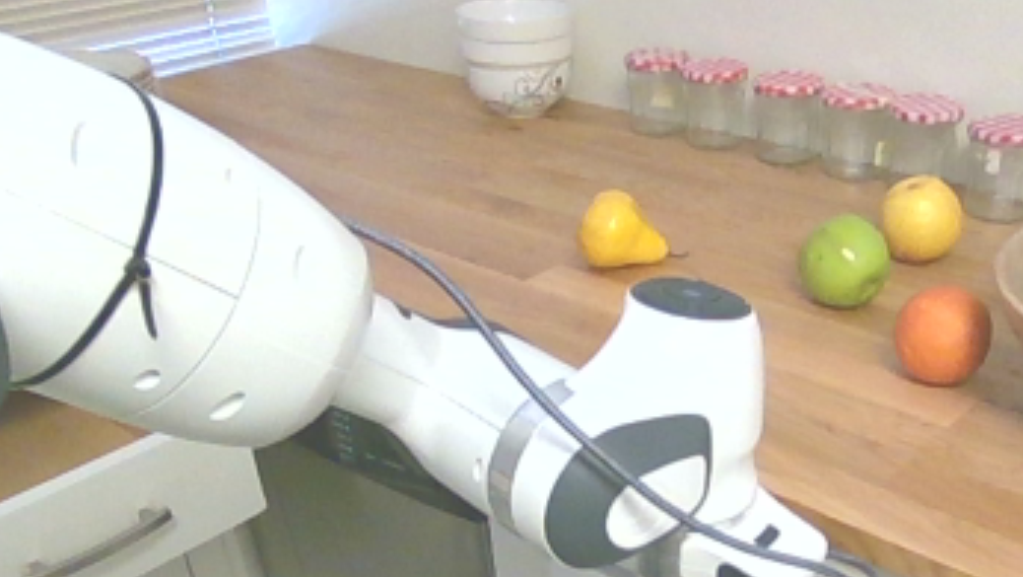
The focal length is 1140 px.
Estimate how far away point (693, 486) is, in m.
0.60
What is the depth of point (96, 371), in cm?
35.7
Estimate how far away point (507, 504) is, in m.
0.59
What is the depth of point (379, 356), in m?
0.58
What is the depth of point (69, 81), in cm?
33.2
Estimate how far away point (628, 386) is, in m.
0.58
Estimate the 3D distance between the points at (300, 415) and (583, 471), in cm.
17.2
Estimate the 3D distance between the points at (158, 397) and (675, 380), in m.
0.28
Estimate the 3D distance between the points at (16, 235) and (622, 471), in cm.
30.1
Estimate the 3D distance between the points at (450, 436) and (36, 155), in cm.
30.7
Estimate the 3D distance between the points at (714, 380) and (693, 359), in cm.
1.9
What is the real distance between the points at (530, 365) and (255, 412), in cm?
22.7
